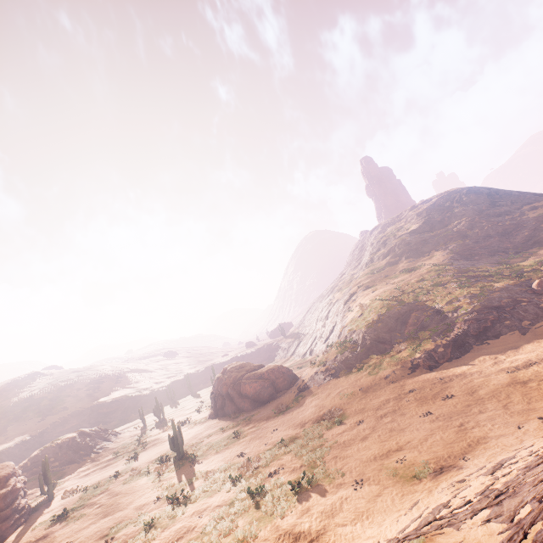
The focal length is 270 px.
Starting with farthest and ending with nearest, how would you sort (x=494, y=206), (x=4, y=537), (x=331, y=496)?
(x=494, y=206)
(x=4, y=537)
(x=331, y=496)

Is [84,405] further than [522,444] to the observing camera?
Yes

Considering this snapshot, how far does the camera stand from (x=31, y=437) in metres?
50.3

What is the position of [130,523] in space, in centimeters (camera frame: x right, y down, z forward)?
(-771, 1372, 1481)

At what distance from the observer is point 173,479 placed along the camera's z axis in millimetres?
18312

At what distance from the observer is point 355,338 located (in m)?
29.0

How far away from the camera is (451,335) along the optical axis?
76.4 feet

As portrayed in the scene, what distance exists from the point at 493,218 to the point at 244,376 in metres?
49.6

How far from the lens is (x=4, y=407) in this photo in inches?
2420

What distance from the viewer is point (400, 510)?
8977mm

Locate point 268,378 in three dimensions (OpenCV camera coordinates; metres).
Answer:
(-0.33, 11.84, 29.95)

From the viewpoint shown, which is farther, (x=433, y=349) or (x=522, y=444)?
(x=433, y=349)

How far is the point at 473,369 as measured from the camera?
1862cm

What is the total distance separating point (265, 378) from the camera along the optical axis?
30.1m

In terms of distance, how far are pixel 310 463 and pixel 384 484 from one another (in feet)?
14.7

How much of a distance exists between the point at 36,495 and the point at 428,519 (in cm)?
3632

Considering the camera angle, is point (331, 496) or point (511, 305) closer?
point (331, 496)

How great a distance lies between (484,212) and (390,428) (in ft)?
170

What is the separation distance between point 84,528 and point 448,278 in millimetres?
39430

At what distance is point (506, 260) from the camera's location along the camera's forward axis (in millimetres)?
36719

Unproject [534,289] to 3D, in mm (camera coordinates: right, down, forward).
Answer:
(23998, 1667, 24812)

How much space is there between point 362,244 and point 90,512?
246 feet

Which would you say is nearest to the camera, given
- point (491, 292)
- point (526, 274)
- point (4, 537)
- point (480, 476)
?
point (480, 476)
